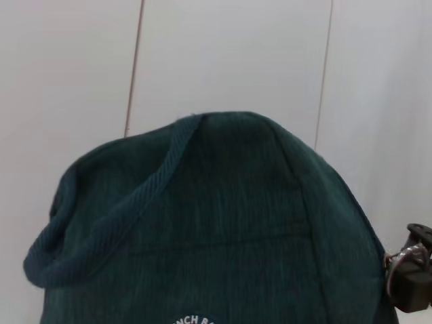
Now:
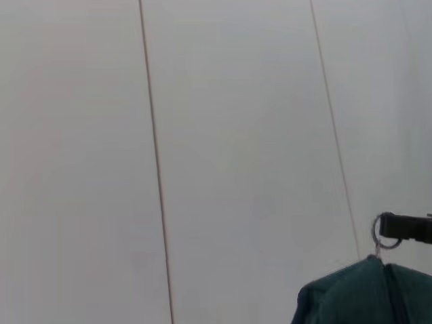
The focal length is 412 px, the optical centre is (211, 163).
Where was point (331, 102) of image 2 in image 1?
[330, 45]
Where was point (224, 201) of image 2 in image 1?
[197, 109]
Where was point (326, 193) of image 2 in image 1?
[297, 132]
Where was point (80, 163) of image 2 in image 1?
[56, 21]
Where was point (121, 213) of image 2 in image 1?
[89, 88]
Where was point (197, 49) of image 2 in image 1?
out of view
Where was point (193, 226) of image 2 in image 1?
[159, 123]
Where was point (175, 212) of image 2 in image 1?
[145, 104]
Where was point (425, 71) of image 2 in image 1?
[428, 45]
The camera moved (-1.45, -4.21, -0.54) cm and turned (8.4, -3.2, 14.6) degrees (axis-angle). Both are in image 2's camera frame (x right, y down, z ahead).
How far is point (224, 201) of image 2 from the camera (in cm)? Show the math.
Same point in image 1: (197, 109)
Lens distortion: small
With the camera's turn undone = (197, 109) rotated by (-8.4, 3.2, -14.6) degrees = (214, 171)
Shift in y = 171 − 201 = -30 px
Pixels from centre = 171 − 163 = 8 px
Depth = (focal length × move down − pixels from centre × move ahead) ÷ shift = (412 × (-4.21) − 8 × (-0.54)) ÷ (-30) = (-1734.52 − (-4.32)) ÷ (-30) = -1730.2 ÷ (-30) = 57.7 cm
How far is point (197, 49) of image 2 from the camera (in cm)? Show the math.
Same point in image 1: out of view, so can't triangulate
Estimated depth ≈ 61.5 cm
